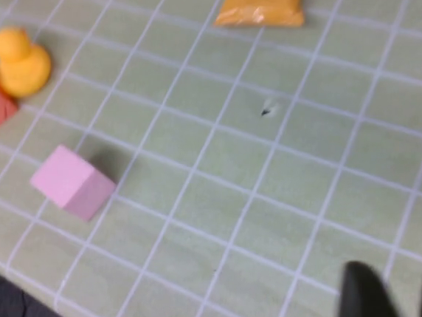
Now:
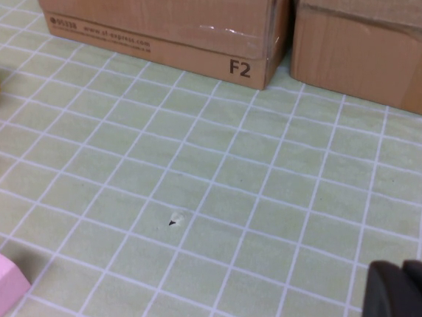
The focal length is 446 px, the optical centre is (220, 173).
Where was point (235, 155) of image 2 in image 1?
[346, 16]
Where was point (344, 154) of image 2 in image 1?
out of view
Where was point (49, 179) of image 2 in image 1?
[122, 60]
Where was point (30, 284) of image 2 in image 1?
[115, 184]
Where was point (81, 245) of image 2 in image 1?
[164, 140]
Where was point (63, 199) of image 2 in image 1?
[139, 85]
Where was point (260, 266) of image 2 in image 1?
[378, 166]
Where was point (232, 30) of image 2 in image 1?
out of view
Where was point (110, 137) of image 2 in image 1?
[186, 0]
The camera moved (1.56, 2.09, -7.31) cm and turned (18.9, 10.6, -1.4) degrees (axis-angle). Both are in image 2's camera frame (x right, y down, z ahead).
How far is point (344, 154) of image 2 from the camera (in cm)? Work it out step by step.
Match in image 1: out of view, so can't triangulate
Estimated depth ~ 46.5 cm
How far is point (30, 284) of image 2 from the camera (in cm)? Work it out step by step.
Match in image 1: (115, 184)
Lens distortion: small
With the camera's turn undone = (115, 184) rotated by (-18.9, -10.6, 1.4) degrees = (9, 341)
Disparity in y = 341 - 284 = 57 px
Pixels from centre = 341 - 173 = 168 px
Depth = (focal length * move down - pixels from centre * move ahead) / disparity = (446 * 2.09 - 168 * (-7.31)) / 57 = (932.14 - (-1228.08)) / 57 = 2160.22 / 57 = 37.9 cm
